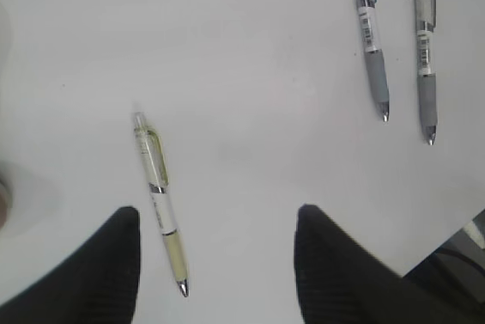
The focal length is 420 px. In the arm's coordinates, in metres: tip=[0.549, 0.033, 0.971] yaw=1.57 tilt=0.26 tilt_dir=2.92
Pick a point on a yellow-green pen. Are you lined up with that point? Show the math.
Yellow-green pen: pixel (160, 199)
Spot straight below the gripper: (199, 135)
Gap right in the image ≈ -0.029 m
Gap up in the image ≈ -0.048 m
Image right, in the arm's axes = (cos(yaw), sin(yaw)) = (cos(1.57), sin(1.57)) = (0.001, 1.000)
Image up, in the arm's axes = (-sin(yaw), cos(yaw)) = (-1.000, 0.001)
Move = gap right × image right + gap up × image up = -0.029 × (0.001, 1.000) + (-0.048) × (-1.000, 0.001) = (0.048, -0.029) m
New position = tip + move = (0.549, 0.033) + (0.048, -0.029) = (0.597, 0.004) m
Length of the move = √(0.048² + (-0.029)²) = 0.056 m
Lined up (within 0.02 m)? 0.056 ≥ 0.02, so no
